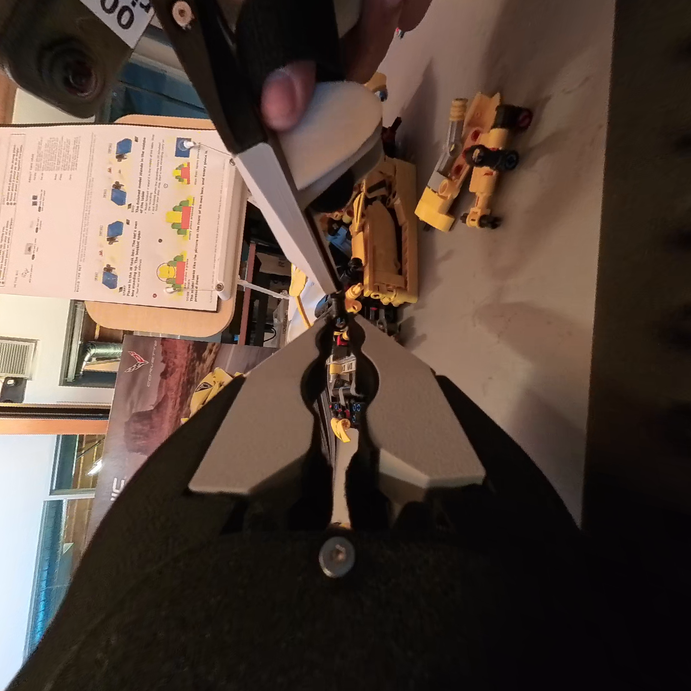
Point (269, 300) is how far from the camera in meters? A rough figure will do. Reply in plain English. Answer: That's 3.6 metres.
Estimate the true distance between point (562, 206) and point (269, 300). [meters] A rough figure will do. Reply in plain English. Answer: 3.7 metres
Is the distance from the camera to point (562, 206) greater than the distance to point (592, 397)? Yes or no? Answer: yes
